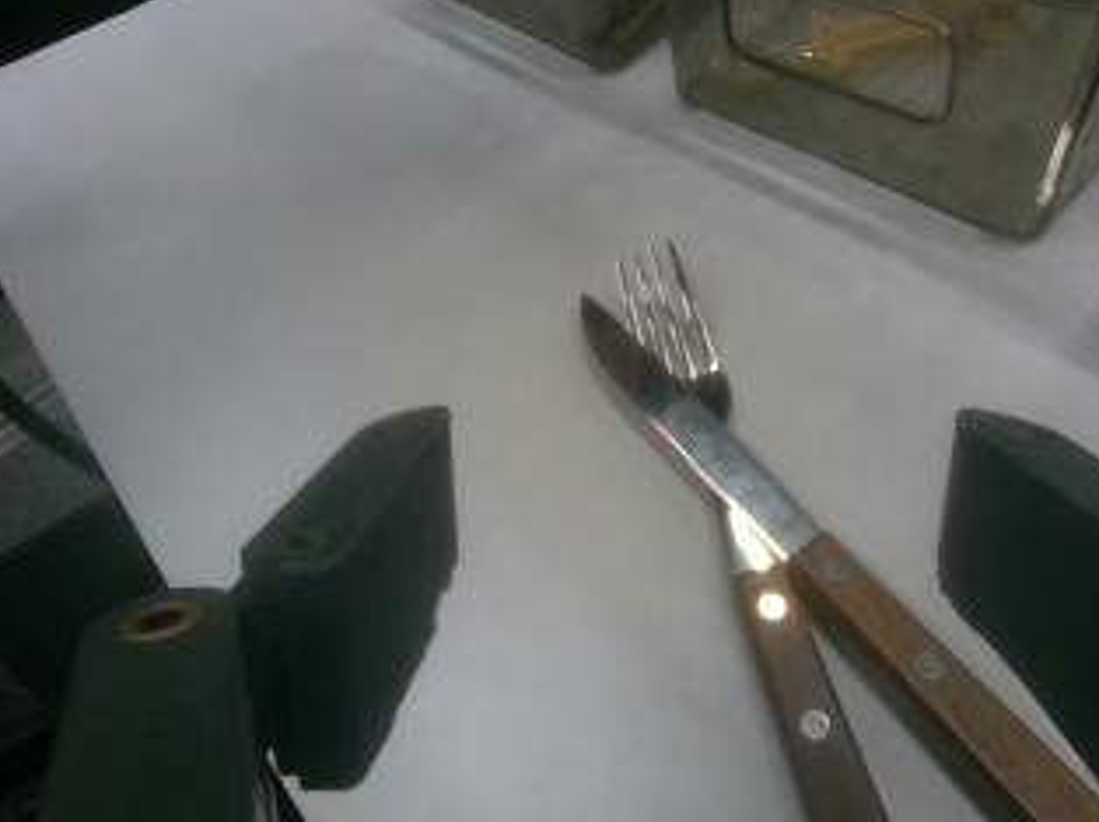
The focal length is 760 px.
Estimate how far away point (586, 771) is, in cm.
16.7
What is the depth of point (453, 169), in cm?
30.4
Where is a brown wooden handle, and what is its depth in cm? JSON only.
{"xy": [1009, 757], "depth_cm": 14.7}
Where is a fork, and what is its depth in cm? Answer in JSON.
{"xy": [663, 316], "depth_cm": 24.2}
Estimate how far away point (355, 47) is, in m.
0.374
